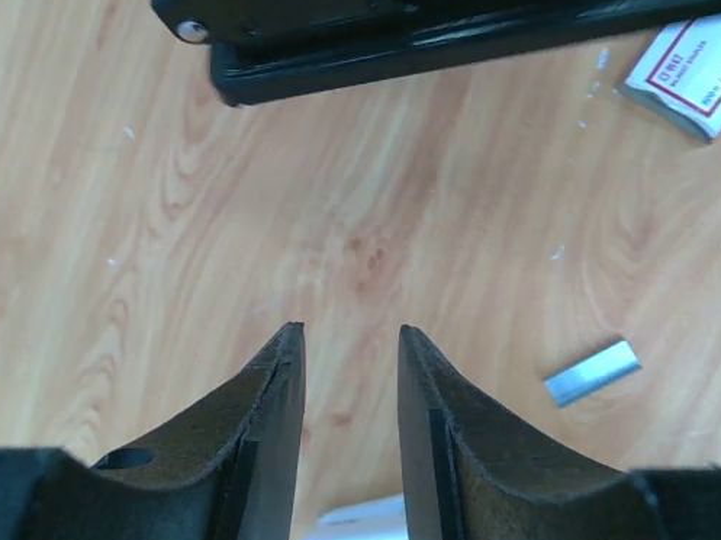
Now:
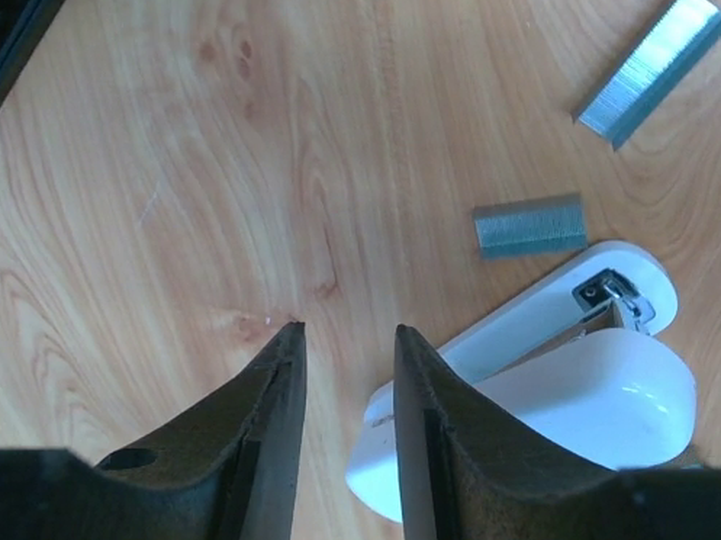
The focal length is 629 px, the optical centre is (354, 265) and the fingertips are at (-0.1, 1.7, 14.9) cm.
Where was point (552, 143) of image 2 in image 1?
[524, 390]
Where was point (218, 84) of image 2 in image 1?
[351, 263]
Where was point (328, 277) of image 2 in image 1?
[346, 411]
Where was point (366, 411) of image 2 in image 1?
[321, 519]
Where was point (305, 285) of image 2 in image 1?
[328, 410]
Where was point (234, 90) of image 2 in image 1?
[358, 271]
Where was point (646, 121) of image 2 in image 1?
[580, 402]
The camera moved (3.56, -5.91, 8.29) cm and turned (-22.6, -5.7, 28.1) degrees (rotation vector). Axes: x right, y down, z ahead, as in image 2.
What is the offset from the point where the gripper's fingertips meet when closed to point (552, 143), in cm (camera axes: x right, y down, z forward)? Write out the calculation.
Match in image 1: (524, 390)
Lens distortion: small
With the camera's turn undone = (524, 390) rotated by (22.6, 5.7, -28.1) degrees = (576, 30)
Disparity in y = 30 - 143 = -113 px
Pixels from centre = 30 - 265 = -235 px
Depth = (focal length · move down - pixels from centre · move ahead) / disparity = (629 · (-5.91) - (-235) · 8.29) / (-113) = (-3717.39 - (-1948.15)) / (-113) = -1769.24 / (-113) = 15.7 cm
Right of the camera = (x - centre x) · depth / focal length = (552 - 354) · 15.7 / 629 = 4.9 cm
Down from the camera = (y - centre y) · depth / focal length = (143 - 265) · 15.7 / 629 = -3.0 cm
Offset = (right, down, depth) - fingertips = (4.9, -3.0, 15.7) - (-0.1, 1.7, 14.9) = (5.0, -4.7, 0.8) cm
Between the fingers? no
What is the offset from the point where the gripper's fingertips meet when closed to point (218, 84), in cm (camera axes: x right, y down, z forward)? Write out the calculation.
Match in image 1: (351, 263)
Lens distortion: small
With the camera's turn undone = (351, 263) rotated by (22.6, 5.7, -28.1) degrees = (350, -3)
Disparity in x = 350 - 218 = 132 px
Pixels from centre = 350 - 354 = -4 px
Depth = (focal length · move right - pixels from centre · move ahead) / disparity = (629 · 3.56 - (-4) · 8.29) / 132 = (2239.24 - (-33.16)) / 132 = 2272.4 / 132 = 17.2 cm
Right of the camera = (x - centre x) · depth / focal length = (218 - 354) · 17.2 / 629 = -3.7 cm
Down from the camera = (y - centre y) · depth / focal length = (84 - 265) · 17.2 / 629 = -4.9 cm
Offset = (right, down, depth) - fingertips = (-3.7, -4.9, 17.2) - (-0.1, 1.7, 14.9) = (-3.6, -6.6, 2.3) cm
Between the fingers? no
